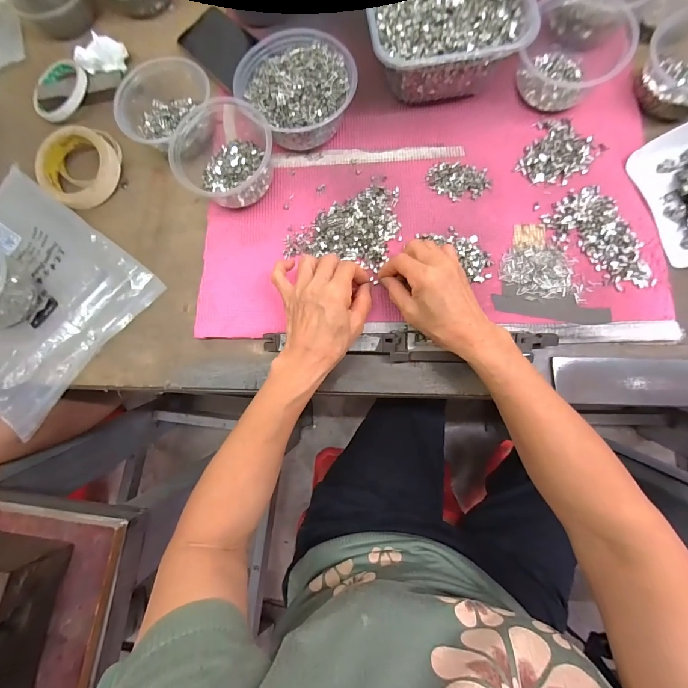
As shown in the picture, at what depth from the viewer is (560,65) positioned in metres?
0.41

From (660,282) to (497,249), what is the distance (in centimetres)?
17.2

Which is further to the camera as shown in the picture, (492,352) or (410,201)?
(410,201)

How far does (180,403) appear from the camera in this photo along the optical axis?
1.04 m

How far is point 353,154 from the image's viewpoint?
0.43 meters

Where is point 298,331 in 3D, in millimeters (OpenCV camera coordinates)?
(-44, -13, 332)

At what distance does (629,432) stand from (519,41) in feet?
3.56

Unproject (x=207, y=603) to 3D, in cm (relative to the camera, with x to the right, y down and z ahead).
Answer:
(-10.2, 19.3, 25.3)

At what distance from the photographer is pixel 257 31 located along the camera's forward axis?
45.9 cm

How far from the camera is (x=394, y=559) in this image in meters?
0.41

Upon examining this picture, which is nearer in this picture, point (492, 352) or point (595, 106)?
point (492, 352)

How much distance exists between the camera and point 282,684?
7.94 inches

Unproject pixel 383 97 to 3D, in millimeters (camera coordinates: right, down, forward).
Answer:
(50, -313, 431)

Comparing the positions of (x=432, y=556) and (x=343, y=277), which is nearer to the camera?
(x=343, y=277)

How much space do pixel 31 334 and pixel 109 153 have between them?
24.6cm

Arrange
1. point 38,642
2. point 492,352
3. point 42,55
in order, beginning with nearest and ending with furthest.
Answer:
point 492,352
point 38,642
point 42,55

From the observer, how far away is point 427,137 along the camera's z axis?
1.386 feet

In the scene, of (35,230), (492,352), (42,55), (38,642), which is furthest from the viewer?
(42,55)

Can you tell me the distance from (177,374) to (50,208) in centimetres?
26.6

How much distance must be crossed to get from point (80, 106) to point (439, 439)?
72.9 cm

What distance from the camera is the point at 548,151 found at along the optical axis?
0.40 m

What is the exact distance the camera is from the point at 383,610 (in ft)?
0.85

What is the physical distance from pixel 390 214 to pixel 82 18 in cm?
54.2
